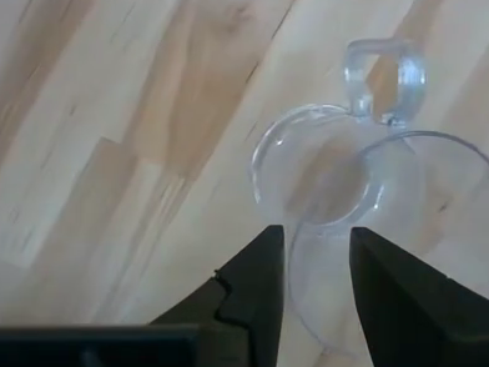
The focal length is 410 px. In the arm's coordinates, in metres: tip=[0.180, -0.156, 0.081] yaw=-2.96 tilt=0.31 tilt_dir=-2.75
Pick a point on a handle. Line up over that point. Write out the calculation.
Handle: pixel (386, 75)
Where the gripper would land: (246, 162)
Gap right in the image ≈ 0.069 m
Gap up in the image ≈ 0.040 m
Image right, in the arm's axes = (cos(yaw), sin(yaw)) = (cos(-2.96), sin(-2.96)) = (-0.984, -0.181)
Image up, in the arm's axes = (-sin(yaw), cos(yaw)) = (0.181, -0.984)
Move = gap right × image right + gap up × image up = 0.069 × (-0.984, -0.181) + 0.040 × (0.181, -0.984) = (-0.061, -0.052) m
New position = tip + move = (0.180, -0.156) + (-0.061, -0.052) = (0.119, -0.208) m
Distance to move = √((-0.061)² + (-0.052)²) = 0.080 m
Already lined up (within 0.02 m)? 0.080 ≥ 0.02, so no
